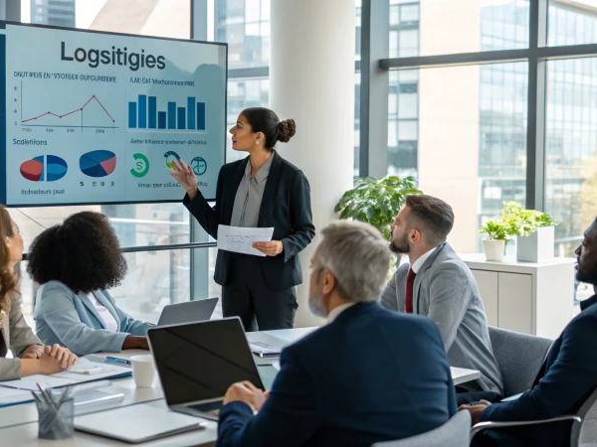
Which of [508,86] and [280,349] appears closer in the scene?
[280,349]

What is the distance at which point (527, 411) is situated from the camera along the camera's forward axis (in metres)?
2.62

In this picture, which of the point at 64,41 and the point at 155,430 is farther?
the point at 64,41

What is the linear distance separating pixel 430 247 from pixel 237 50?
4450 mm

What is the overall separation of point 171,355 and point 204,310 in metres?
0.81

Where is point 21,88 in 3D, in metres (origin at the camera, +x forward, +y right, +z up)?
(4.69, -1.49, 0.72)

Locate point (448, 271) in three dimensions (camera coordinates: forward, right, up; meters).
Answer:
(3.29, 0.56, -0.18)

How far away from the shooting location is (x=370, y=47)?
6951 millimetres

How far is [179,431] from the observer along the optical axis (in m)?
2.18

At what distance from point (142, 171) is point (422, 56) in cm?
272

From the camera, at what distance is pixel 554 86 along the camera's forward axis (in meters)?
6.31

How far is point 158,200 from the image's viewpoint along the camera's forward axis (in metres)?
5.27

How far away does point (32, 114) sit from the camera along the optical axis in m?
4.75

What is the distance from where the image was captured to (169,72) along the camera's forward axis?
527 centimetres

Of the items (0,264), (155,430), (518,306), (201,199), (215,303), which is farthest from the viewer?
(518,306)

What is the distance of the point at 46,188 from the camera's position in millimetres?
4855

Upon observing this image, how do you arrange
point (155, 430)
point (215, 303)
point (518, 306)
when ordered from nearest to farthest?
point (155, 430)
point (215, 303)
point (518, 306)

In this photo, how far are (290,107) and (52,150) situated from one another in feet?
7.21

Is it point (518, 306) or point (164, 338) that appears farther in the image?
point (518, 306)

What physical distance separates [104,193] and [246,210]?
1.06 meters

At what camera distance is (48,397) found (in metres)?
2.11

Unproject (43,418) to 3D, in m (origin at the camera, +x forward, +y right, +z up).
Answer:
(2.09, -0.61, -0.47)

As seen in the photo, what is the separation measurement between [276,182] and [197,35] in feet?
10.9
